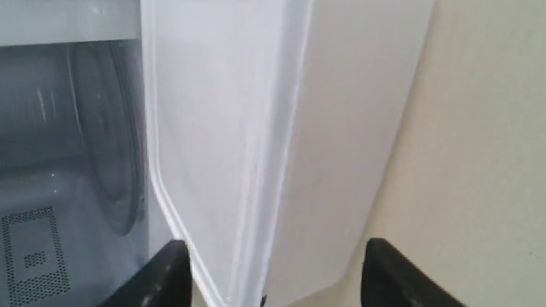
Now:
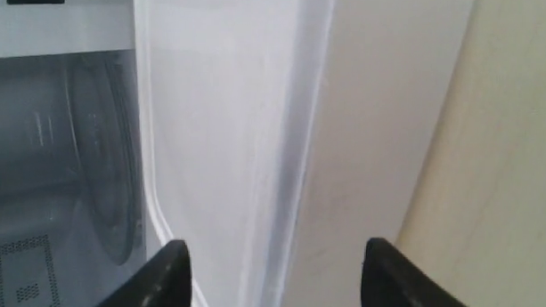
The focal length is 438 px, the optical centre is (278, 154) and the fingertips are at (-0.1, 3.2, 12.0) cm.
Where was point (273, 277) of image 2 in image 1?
[262, 244]
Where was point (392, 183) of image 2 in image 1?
[364, 167]
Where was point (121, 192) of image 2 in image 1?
[125, 169]
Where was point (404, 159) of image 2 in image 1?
[374, 146]
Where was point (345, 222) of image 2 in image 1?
[323, 198]
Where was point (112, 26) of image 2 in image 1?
[118, 17]
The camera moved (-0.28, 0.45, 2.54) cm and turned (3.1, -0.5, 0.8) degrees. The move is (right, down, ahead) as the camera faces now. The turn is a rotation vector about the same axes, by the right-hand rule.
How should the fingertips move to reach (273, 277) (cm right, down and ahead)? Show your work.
Match in image 1: (262, 244)
Lens distortion: small
Without the rotation = (262, 244) rotated by (-3.1, 0.5, -0.8) degrees = (267, 269)
Parallax in y = 269 - 277 = -8 px, too small to triangulate
Depth: about 13.0 cm
Right of the camera = (x - centre x) * depth / focal length = (273 - 278) * 13.0 / 438 = -0.1 cm
Down from the camera = (y - centre y) * depth / focal length = (277 - 154) * 13.0 / 438 = 3.7 cm
Offset = (right, down, depth) - fingertips = (-0.1, 3.7, 13.0) - (-0.1, 3.2, 12.0) = (0.0, 0.5, 1.0) cm
Is that point where the fingertips would close? maybe
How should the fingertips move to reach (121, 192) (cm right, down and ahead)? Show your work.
Match in image 1: (125, 169)
Lens distortion: small
Without the rotation = (125, 169) rotated by (-3.1, 0.5, -0.8) degrees = (129, 195)
Parallax in x = 129 - 121 = 8 px, too small to triangulate
Depth: about 35.8 cm
Right of the camera = (x - centre x) * depth / focal length = (121 - 278) * 35.8 / 438 = -12.8 cm
Down from the camera = (y - centre y) * depth / focal length = (192 - 154) * 35.8 / 438 = 3.1 cm
Offset = (right, down, depth) - fingertips = (-12.8, 3.1, 35.8) - (-0.1, 3.2, 12.0) = (-12.7, -0.1, 23.8) cm
Is that point where the fingertips would close? no
